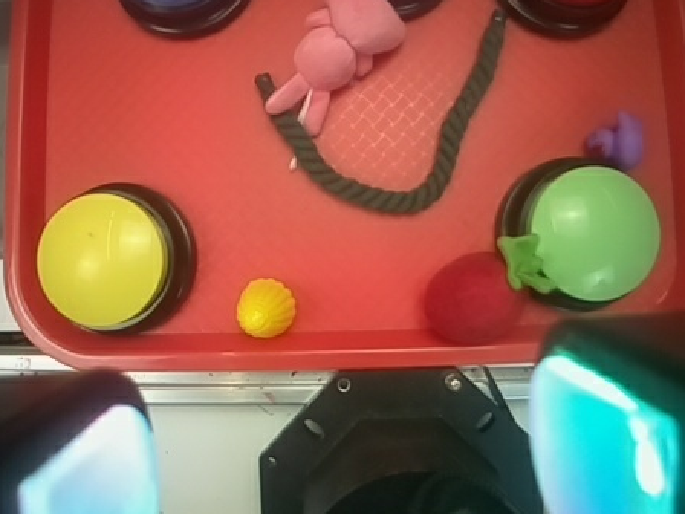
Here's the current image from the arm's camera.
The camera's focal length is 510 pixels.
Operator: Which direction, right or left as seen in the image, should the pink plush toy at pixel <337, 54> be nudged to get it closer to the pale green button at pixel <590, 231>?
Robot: right
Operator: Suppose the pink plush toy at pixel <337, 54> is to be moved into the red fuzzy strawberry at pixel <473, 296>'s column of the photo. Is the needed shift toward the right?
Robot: yes
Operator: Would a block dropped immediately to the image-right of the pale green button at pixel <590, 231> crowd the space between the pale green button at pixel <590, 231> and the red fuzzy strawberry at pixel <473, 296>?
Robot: no
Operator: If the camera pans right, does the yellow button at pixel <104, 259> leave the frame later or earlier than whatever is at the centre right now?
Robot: earlier
